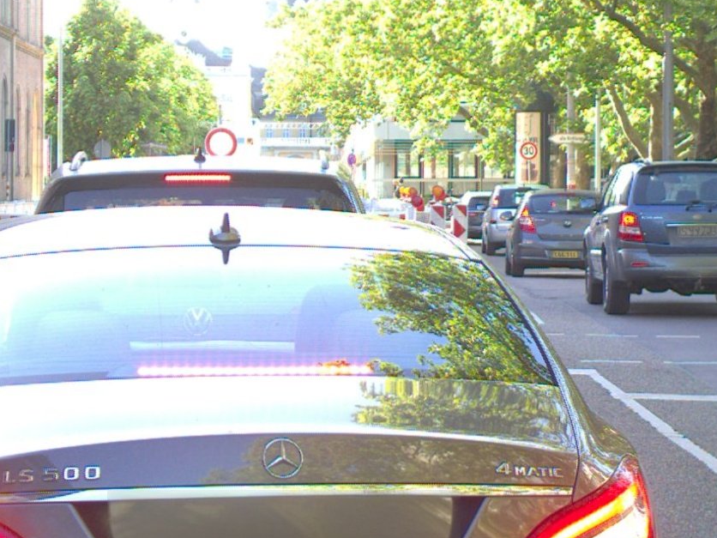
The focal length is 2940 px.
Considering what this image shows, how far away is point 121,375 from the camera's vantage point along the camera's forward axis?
21.3 feet

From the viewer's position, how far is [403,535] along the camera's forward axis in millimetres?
5739

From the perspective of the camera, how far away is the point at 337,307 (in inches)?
301

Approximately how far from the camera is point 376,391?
6.10m
